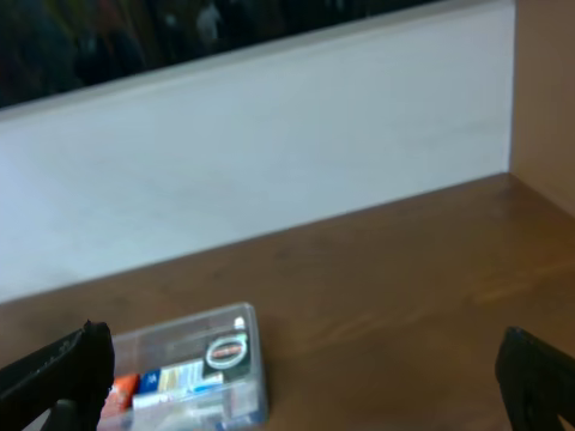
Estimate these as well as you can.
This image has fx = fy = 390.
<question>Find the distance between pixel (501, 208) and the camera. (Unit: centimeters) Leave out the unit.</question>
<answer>75.8</answer>
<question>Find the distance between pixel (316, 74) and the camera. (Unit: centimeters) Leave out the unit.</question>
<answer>72.4</answer>
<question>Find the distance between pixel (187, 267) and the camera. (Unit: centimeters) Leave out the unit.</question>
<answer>83.6</answer>
